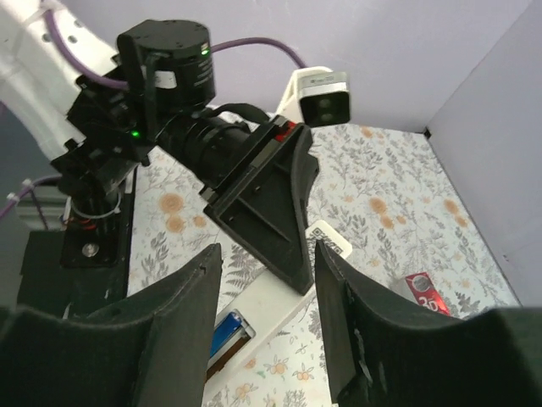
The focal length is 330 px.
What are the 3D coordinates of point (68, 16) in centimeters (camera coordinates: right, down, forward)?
(-17.8, -16.7, 28.9)

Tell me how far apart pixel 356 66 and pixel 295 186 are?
0.588 m

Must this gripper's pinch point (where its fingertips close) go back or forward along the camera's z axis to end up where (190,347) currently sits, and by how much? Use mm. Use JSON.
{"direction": "back", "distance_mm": 57}

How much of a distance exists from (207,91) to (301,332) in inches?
14.14

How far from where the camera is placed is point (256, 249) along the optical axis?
23.0cm

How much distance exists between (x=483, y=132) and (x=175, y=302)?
87.3 centimetres

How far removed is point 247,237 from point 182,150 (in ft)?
0.344

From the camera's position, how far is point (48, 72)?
288 millimetres

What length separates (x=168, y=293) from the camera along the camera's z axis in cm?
8.8

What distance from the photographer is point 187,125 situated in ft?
0.927

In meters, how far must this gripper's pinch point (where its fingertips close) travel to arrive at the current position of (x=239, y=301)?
0.094

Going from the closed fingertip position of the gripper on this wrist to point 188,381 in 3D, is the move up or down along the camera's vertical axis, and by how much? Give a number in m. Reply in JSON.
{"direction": "down", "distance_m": 0.028}

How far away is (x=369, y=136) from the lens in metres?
0.809

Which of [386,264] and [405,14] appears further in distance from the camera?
[405,14]

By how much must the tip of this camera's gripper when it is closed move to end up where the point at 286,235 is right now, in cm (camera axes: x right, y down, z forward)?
(1.2, 0.0, 8.3)

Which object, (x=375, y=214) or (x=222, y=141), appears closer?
(x=222, y=141)

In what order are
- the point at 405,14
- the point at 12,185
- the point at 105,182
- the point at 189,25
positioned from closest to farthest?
the point at 189,25, the point at 105,182, the point at 12,185, the point at 405,14

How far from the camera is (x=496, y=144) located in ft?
2.395

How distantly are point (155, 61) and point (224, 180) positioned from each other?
0.097 metres

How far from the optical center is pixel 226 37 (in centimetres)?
61.6

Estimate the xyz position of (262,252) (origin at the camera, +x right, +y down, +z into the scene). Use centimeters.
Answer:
(-0.6, 3.1, 23.0)

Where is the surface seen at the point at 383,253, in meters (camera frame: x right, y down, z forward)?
(0.205, 0.086, 0.609)

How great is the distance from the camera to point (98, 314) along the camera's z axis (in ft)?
0.234

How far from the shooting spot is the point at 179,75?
24.4 cm

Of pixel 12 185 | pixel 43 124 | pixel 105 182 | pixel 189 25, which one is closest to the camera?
pixel 189 25

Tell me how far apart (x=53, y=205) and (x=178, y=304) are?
49.5cm

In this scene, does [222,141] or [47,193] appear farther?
[47,193]
